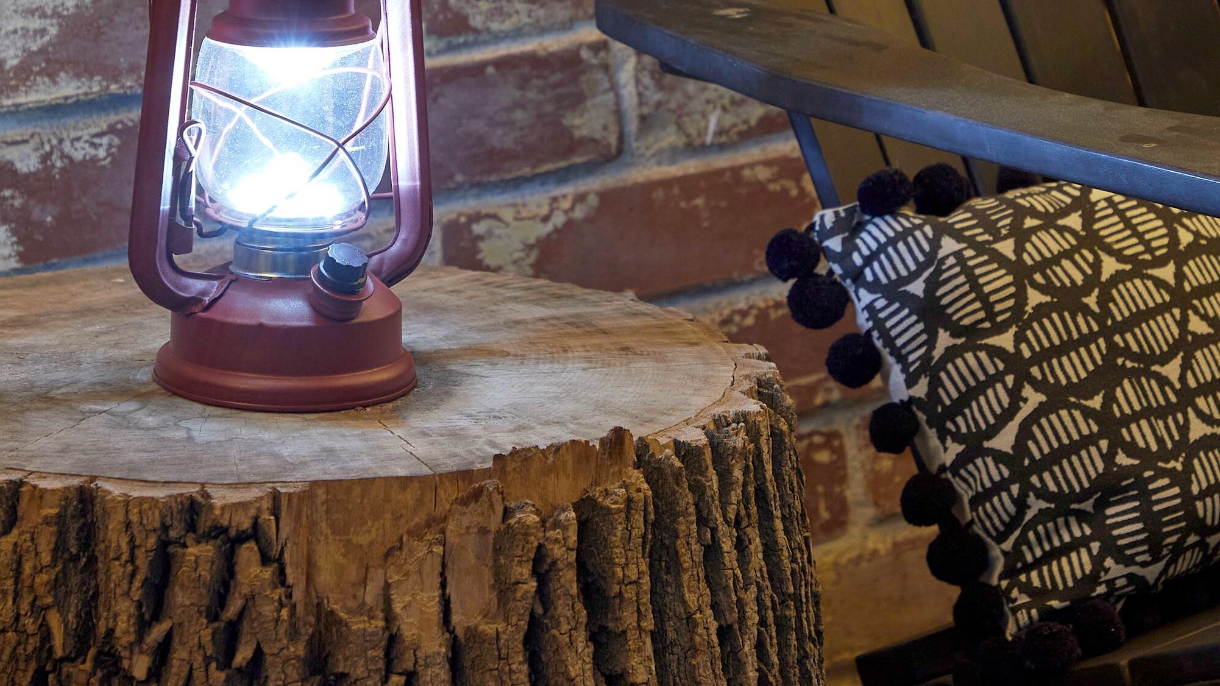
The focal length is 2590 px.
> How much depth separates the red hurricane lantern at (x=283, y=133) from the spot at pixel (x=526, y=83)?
by 0.317 m
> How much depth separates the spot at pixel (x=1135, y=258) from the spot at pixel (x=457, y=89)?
by 0.215 m
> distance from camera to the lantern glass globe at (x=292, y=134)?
Estimated at 1.017 m.
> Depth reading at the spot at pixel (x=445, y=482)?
Close to 0.907 m.
